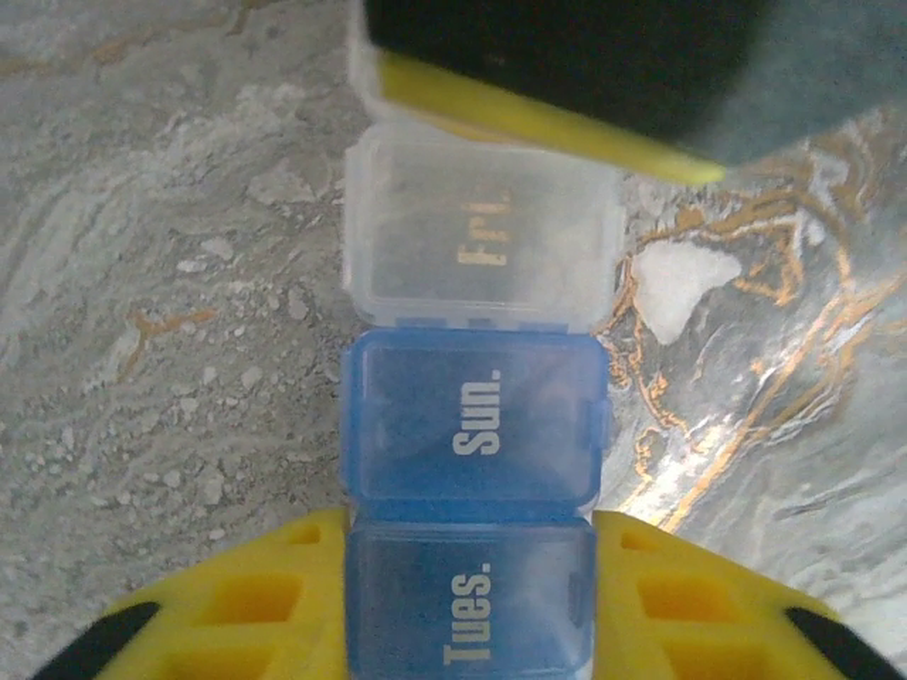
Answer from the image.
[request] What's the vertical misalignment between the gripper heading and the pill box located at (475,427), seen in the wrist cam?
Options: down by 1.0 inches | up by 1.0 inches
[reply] up by 1.0 inches
